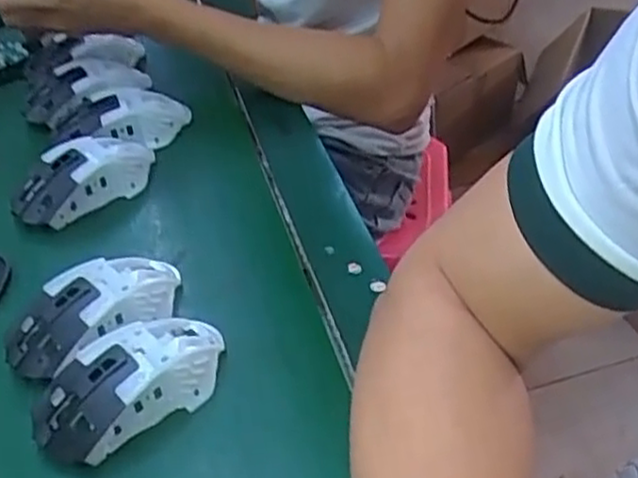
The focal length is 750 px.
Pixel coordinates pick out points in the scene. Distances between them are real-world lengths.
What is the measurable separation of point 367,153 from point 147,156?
0.313 meters

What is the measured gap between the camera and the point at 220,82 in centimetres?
66.8

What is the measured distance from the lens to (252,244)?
1.780ft

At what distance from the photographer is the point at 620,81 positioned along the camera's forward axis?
28.1 centimetres

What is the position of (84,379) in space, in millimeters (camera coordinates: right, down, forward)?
(-130, 78, 420)

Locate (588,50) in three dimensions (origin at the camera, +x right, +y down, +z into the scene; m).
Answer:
(0.650, -0.456, 1.779)

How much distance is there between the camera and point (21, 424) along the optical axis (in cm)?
43.4

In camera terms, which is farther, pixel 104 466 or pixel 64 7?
pixel 64 7

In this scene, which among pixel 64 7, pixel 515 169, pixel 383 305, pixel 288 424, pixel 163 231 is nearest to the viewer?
pixel 515 169

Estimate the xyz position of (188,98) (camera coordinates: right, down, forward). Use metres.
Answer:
(-0.114, -0.123, 0.657)

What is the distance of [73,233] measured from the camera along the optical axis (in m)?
0.556

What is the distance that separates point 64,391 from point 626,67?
0.333m

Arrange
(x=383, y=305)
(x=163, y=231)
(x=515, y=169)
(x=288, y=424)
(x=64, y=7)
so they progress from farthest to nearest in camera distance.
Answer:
(x=64, y=7) → (x=163, y=231) → (x=288, y=424) → (x=383, y=305) → (x=515, y=169)

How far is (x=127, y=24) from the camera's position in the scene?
0.672 metres

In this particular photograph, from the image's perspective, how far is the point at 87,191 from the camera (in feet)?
1.868

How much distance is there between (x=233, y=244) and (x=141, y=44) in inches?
9.98

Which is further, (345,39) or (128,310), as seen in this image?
(345,39)

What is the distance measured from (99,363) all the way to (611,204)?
0.934 feet

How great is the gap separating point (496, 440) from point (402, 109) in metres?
0.419

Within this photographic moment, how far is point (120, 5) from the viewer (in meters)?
0.653

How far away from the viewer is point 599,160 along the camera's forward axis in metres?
0.290

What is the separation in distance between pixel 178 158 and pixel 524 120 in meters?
1.453
